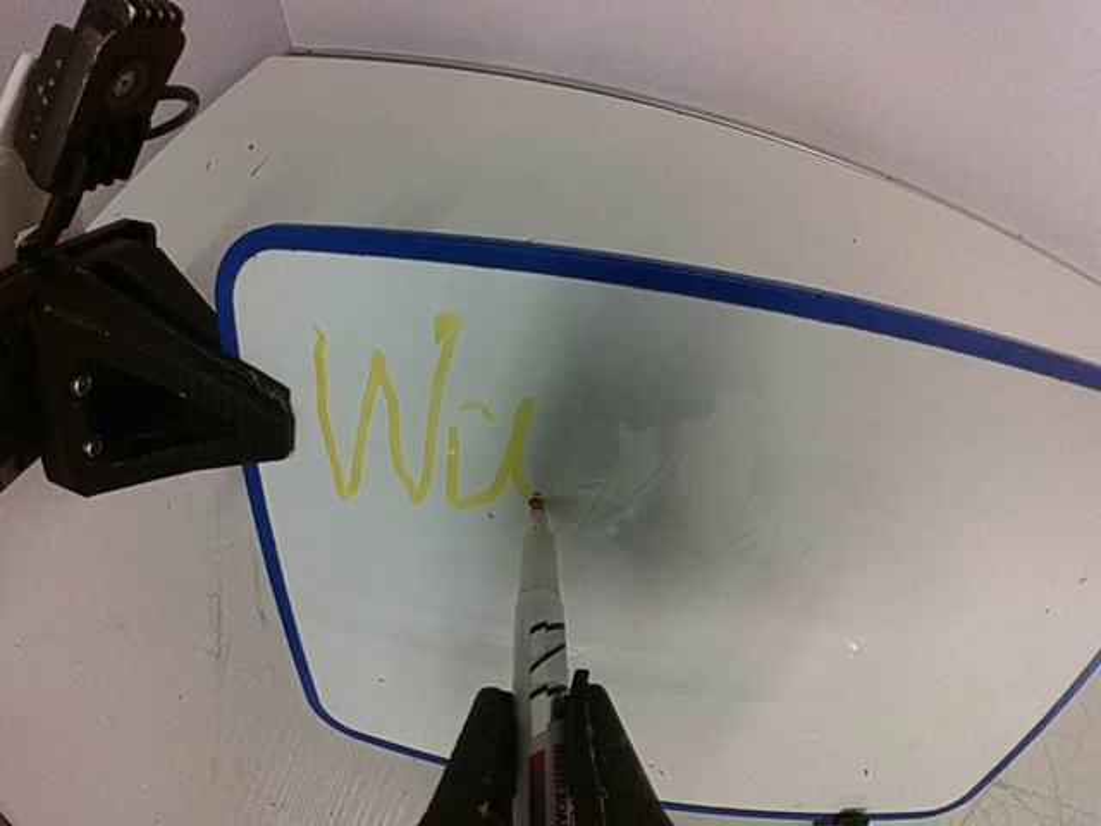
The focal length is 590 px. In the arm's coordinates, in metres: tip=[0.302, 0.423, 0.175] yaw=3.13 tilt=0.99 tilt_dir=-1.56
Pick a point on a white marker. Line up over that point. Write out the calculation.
White marker: at (537, 604)
Spot straight below the gripper: (555, 720)
Error right in the image ≈ -0.003 m
Error up in the image ≈ 0.021 m
Image right, in the arm's axes = (cos(yaw), sin(yaw)) = (cos(3.13), sin(3.13)) = (-1.000, 0.012)
Image up, in the arm's axes = (-sin(yaw), cos(yaw)) = (-0.012, -1.000)
Move = error right × image right + error up × image up = -0.003 × (-1.000, 0.012) + 0.021 × (-0.012, -1.000) = (0.003, -0.021) m
Goal = tip + move = (0.302, 0.423) + (0.003, -0.021) = (0.305, 0.402) m
Length of the move = √(0.003² + (-0.021)²) = 0.021 m
Lined up to begin with (within 0.02 m)? 0.021 ≥ 0.02, so no
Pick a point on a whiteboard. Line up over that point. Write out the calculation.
Whiteboard: at (792, 517)
Spot straight below the gripper: (555, 720)
Error right in the image ≈ 0.059 m
Error up in the image ≈ 0.044 m
Image right, in the arm's axes = (cos(yaw), sin(yaw)) = (cos(3.13), sin(3.13)) = (-1.000, 0.012)
Image up, in the arm's axes = (-sin(yaw), cos(yaw)) = (-0.012, -1.000)
Move = error right × image right + error up × image up = 0.059 × (-1.000, 0.012) + 0.044 × (-0.012, -1.000) = (-0.060, -0.043) m
Goal = tip + move = (0.302, 0.423) + (-0.060, -0.043) = (0.242, 0.380) m
Length of the move = √((-0.060)² + (-0.043)²) = 0.074 m
Lined up to begin with (within 0.02 m)? 0.074 ≥ 0.02, so no
